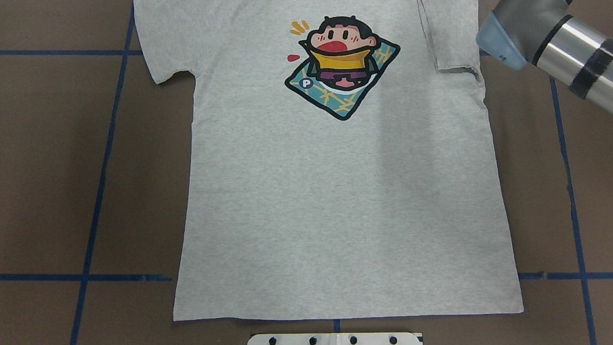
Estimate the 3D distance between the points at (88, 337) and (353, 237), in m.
0.430
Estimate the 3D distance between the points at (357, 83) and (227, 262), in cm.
37.5
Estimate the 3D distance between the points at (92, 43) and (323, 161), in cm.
49.9
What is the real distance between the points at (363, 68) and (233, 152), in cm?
28.0
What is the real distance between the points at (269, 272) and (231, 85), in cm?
33.6
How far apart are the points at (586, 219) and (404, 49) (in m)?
0.431
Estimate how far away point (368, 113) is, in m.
0.852
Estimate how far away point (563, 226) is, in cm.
79.0
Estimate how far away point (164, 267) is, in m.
0.761
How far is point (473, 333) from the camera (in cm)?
73.2
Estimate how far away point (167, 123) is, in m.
0.850
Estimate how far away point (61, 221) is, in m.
0.785
